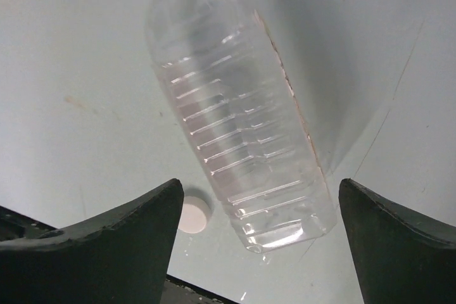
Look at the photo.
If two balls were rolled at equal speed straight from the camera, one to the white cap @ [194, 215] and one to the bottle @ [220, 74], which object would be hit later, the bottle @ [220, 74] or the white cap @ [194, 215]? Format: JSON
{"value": "the white cap"}

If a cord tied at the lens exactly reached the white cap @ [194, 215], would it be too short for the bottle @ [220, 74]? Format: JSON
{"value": "no"}

